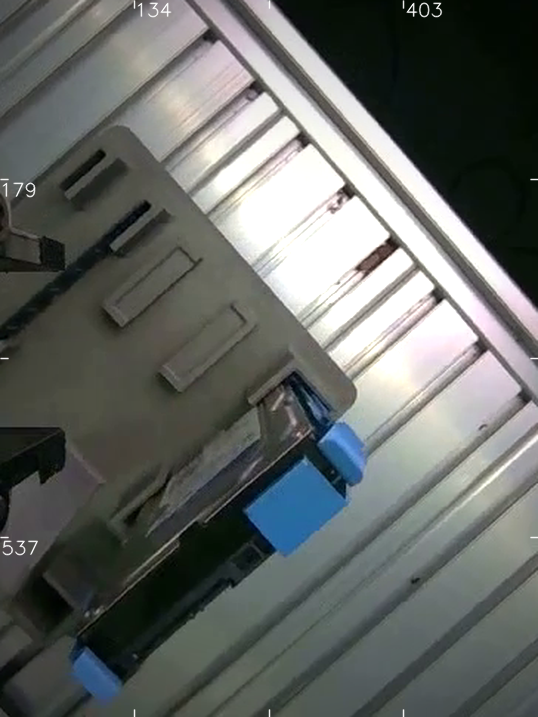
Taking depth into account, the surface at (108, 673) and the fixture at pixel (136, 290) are 191 millimeters apart.
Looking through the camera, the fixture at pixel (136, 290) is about 320 millimeters away.
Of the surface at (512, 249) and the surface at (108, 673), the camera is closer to the surface at (108, 673).
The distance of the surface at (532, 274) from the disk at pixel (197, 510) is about 1131 millimeters.
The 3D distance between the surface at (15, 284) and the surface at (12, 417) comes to 75 millimeters.
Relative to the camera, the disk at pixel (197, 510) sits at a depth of 203 millimeters.
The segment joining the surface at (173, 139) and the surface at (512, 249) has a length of 996 millimeters.
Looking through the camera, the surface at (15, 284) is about 322 millimeters away.
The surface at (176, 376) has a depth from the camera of 323 millimeters.
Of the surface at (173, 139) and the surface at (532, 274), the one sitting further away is the surface at (532, 274).
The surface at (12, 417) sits 331 millimeters from the camera.
